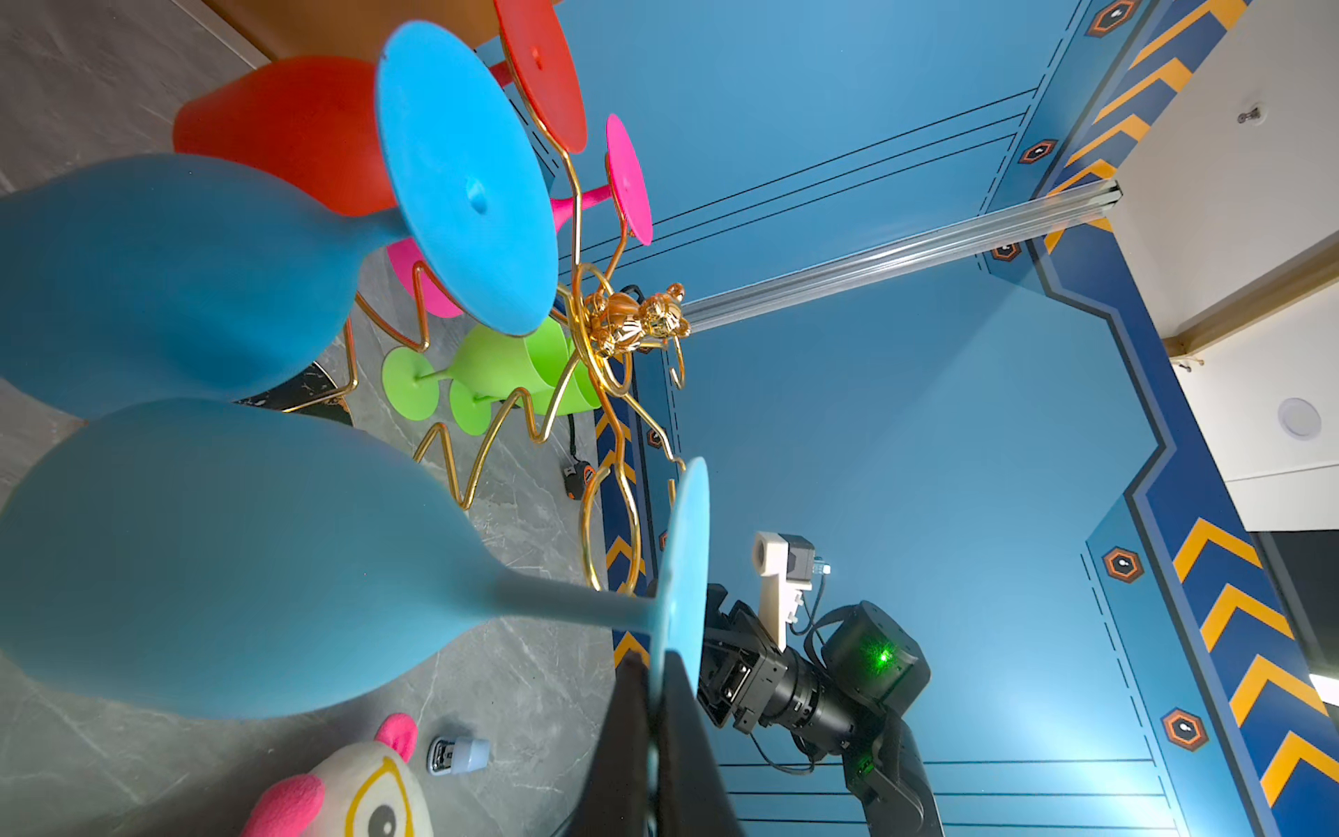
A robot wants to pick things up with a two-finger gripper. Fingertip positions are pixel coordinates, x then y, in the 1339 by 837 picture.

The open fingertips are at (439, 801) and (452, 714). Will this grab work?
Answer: Yes

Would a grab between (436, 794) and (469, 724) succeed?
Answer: Yes

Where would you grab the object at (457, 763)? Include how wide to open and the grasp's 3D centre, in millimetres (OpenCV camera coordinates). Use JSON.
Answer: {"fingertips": [[449, 787], [460, 727]], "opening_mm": 45, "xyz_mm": [-189, 310, 449]}

